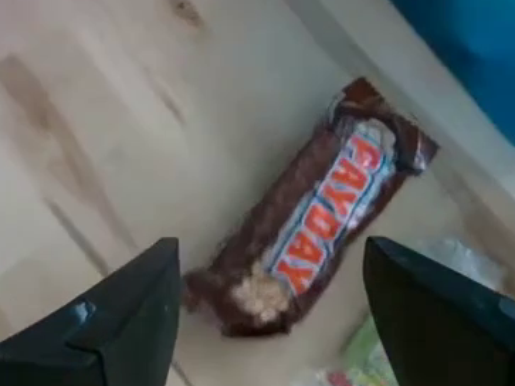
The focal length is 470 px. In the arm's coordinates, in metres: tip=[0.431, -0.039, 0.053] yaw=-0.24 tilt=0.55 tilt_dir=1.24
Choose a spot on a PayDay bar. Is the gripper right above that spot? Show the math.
PayDay bar: pixel (308, 232)
Going straight down, the gripper lands at: (268, 264)
Gap right in the image ≈ 0.012 m
Gap up in the image ≈ 0.010 m
Image right, in the arm's axes = (cos(yaw), sin(yaw)) = (cos(-0.24), sin(-0.24)) = (0.971, -0.238)
Image up, in the arm's axes = (-sin(yaw), cos(yaw)) = (0.238, 0.971)
Move = gap right × image right + gap up × image up = 0.012 × (0.971, -0.238) + 0.010 × (0.238, 0.971) = (0.014, 0.007) m
Target = tip + move = (0.431, -0.039) + (0.014, 0.007) = (0.445, -0.032) m
Length of the move = √(0.014² + 0.007²) = 0.016 m
Lined up (within 0.02 m)? 0.016 < 0.02, so yes
